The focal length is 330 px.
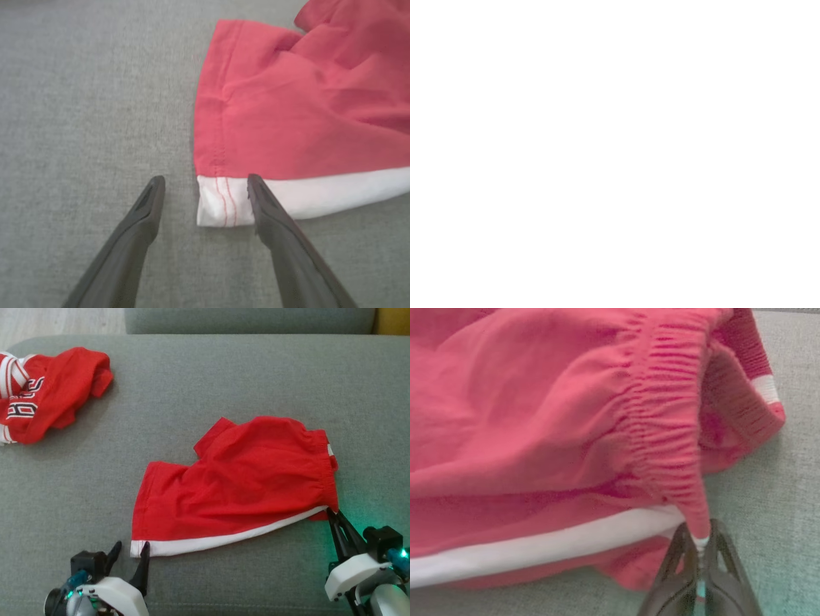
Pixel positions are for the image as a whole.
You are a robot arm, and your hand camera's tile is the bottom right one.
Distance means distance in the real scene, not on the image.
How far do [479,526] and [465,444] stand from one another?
3.2cm

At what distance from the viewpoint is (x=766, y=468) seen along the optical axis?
141mm

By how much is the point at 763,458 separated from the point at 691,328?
0.07 meters

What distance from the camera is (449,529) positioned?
137 mm

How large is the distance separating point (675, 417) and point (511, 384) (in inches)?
2.87

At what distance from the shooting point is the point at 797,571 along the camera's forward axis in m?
0.10

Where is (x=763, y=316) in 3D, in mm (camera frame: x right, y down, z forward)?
(136, -136, 301)

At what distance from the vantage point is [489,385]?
14.6cm

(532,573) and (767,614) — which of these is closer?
(767,614)

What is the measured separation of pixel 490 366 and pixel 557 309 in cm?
3.5

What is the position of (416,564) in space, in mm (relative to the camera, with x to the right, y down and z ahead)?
(-68, 37, 130)

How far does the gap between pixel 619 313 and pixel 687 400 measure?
44 mm

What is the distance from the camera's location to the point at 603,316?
0.12 meters

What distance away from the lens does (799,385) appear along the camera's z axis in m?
0.19

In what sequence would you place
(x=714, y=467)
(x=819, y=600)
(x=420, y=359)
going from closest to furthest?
(x=819, y=600) < (x=714, y=467) < (x=420, y=359)

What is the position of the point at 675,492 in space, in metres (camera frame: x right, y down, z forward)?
(0.017, 0.009, 0.092)

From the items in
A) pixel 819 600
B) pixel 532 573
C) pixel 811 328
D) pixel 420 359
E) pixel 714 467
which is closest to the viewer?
pixel 819 600

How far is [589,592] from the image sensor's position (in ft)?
0.40

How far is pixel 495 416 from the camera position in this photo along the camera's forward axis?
0.466 feet

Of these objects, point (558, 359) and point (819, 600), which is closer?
point (819, 600)

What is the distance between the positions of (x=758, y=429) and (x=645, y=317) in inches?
2.64

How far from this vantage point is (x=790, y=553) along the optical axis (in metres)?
0.11

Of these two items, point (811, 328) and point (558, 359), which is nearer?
point (558, 359)
